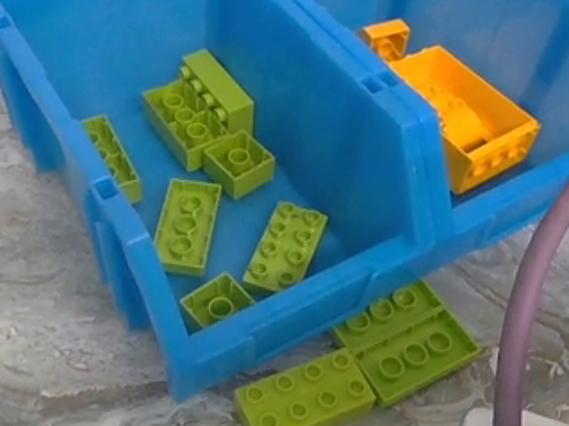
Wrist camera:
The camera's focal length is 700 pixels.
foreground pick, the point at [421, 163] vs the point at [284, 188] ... the point at [421, 163]
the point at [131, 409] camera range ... 0.350m
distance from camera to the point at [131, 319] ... 0.363m
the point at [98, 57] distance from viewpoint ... 0.447m
